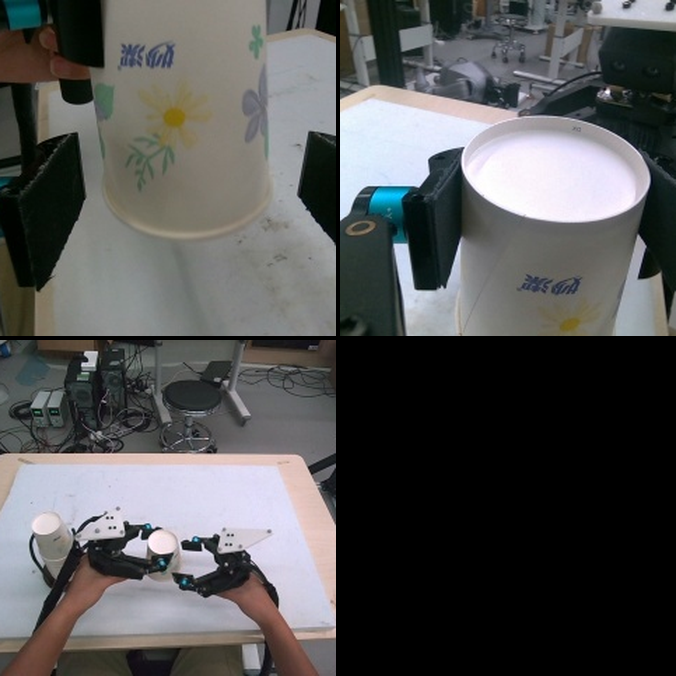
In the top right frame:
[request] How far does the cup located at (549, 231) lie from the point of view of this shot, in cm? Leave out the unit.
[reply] 7.2
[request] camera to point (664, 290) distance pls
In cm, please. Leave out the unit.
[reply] 28.4
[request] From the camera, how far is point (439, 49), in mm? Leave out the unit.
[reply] 3362
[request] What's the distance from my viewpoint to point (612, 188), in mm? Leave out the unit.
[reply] 85
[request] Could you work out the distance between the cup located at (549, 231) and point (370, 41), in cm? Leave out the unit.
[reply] 230.4
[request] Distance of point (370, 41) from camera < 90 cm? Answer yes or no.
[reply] No.
